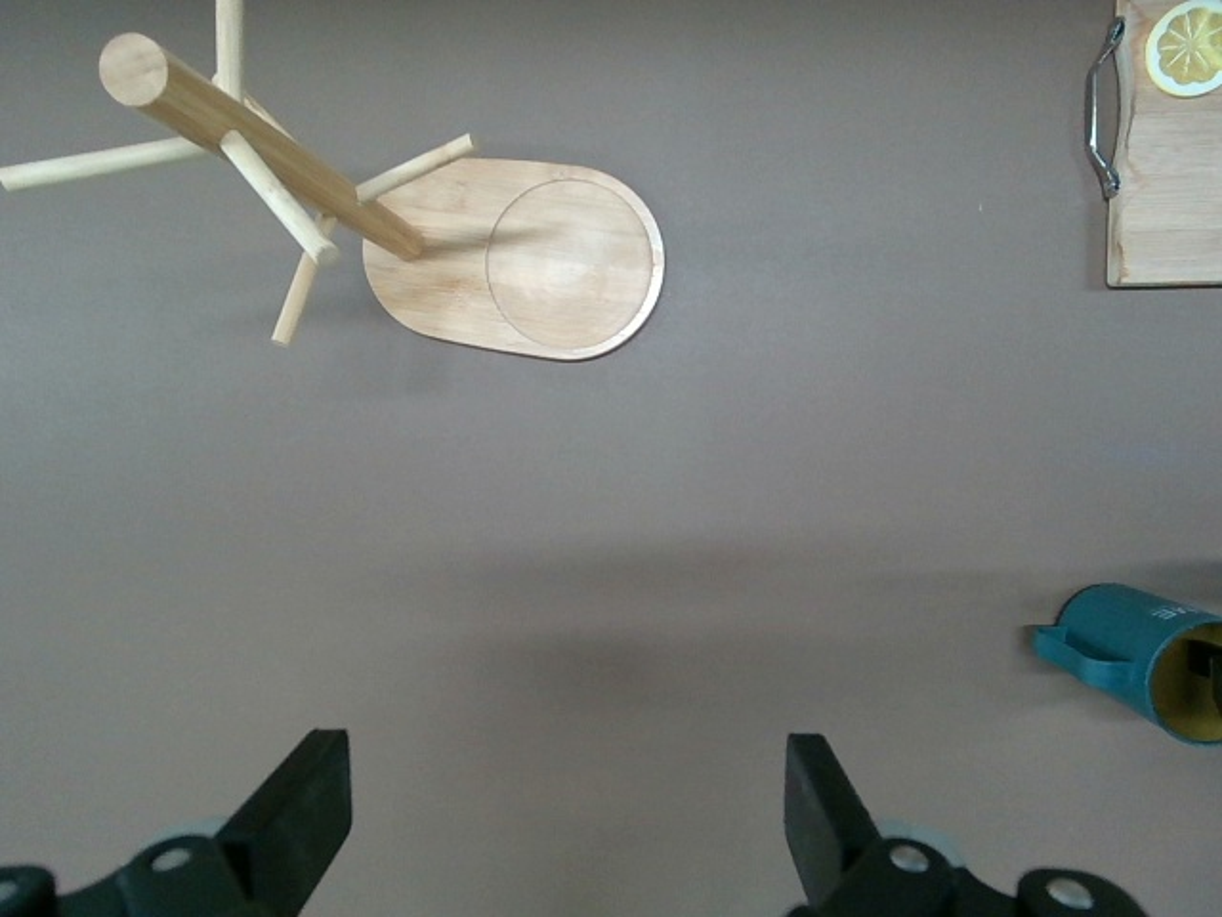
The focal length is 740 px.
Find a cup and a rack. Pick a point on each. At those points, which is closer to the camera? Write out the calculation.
Cup: at (1137, 652), depth ~ 45.6 cm
Rack: at (516, 258), depth ~ 53.2 cm
Depths: 45.6 < 53.2
Closer to the camera: cup
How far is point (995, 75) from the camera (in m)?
0.504
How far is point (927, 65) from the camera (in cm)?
50.7
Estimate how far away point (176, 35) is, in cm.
53.7
